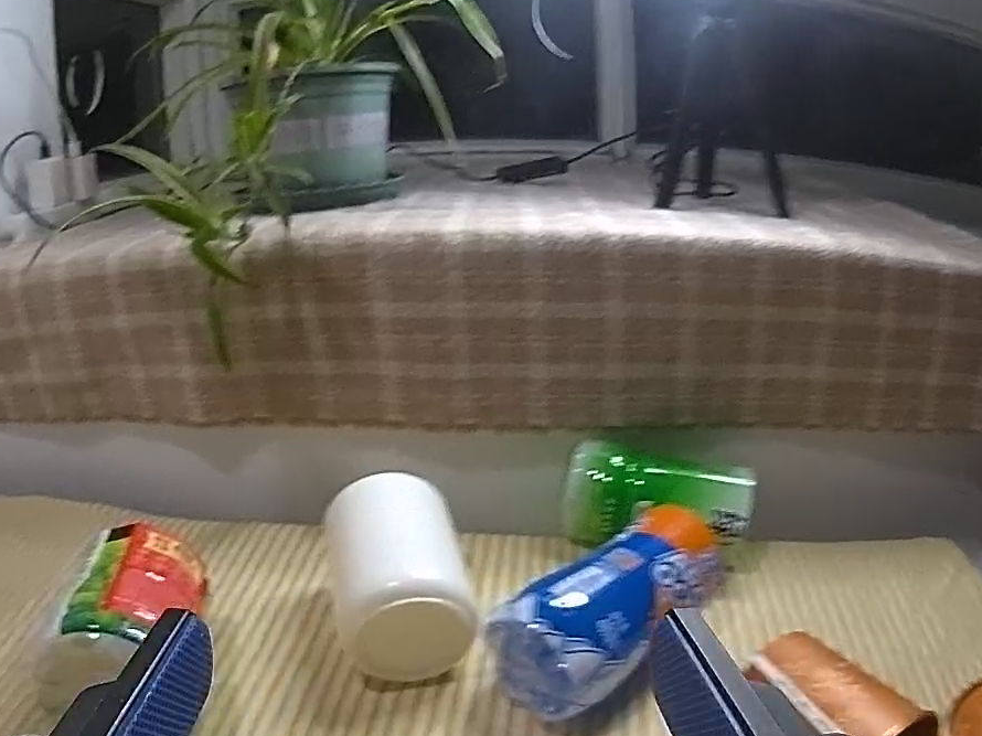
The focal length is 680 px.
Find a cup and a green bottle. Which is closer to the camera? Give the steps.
Cup: pixel (403, 599), depth ≈ 29.8 cm
Green bottle: pixel (611, 484), depth ≈ 39.7 cm
Compare the depths: 29.8 < 39.7
Closer: cup
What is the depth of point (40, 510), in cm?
48.2
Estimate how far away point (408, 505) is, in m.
0.35
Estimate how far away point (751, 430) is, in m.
0.42
